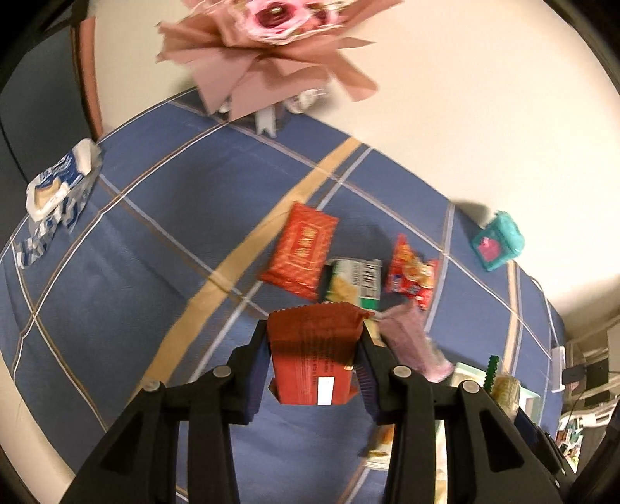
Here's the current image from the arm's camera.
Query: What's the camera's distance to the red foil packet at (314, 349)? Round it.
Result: 10 cm
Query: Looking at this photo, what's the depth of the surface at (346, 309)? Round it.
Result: 11 cm
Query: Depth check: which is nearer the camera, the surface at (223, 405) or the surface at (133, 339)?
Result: the surface at (223, 405)
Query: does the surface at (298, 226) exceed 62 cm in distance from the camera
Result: no
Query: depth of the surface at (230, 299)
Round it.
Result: 23 cm
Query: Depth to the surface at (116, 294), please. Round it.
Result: 19 cm
